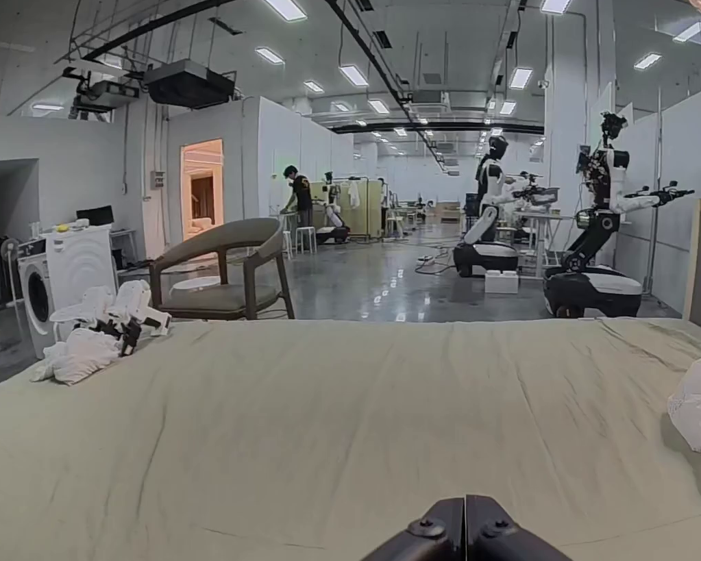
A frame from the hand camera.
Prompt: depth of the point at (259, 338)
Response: 1.03 metres or so.

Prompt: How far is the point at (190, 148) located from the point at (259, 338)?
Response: Around 7.68 metres.

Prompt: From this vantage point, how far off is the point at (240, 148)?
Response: About 7.22 metres.

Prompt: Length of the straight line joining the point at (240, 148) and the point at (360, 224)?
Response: Straight line: 2.79 metres.

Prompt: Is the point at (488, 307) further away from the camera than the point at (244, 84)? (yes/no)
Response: No

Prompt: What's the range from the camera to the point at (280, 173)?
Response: Approximately 7.66 metres.

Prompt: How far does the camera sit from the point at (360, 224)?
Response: 7.63 metres.

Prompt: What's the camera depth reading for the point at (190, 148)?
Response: It's about 7.48 metres away.

